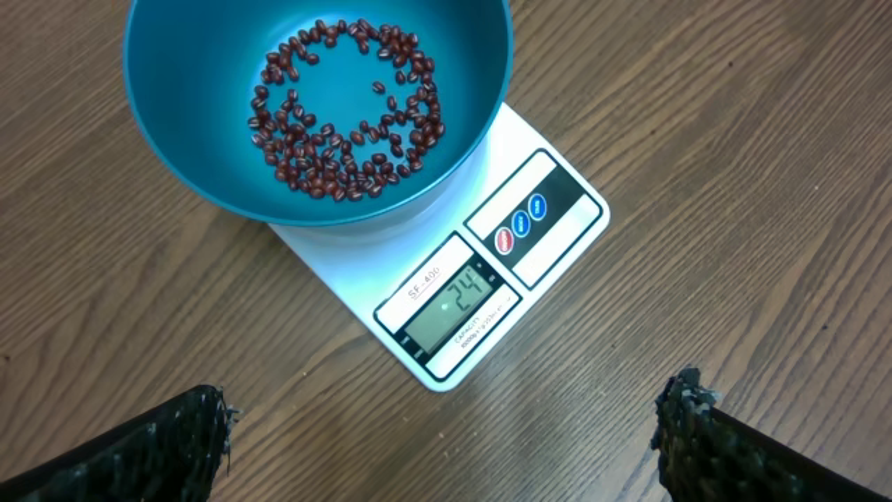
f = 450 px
In the wrist camera view, aligning the jaws with the blue bowl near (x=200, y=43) takes a move of 127 mm left and 67 mm up.
Seen from the wrist camera, the white scale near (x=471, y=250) is offset from the fingertips by 14 mm right.
Along where the gripper points, the separation between its tips and the white scale is 165 mm.
